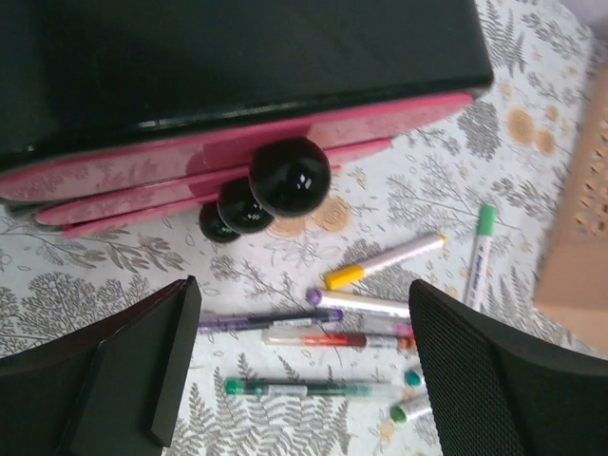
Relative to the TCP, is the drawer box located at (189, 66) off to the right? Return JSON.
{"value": false}

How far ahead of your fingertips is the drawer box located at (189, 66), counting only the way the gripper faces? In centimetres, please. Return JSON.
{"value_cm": 2.4}

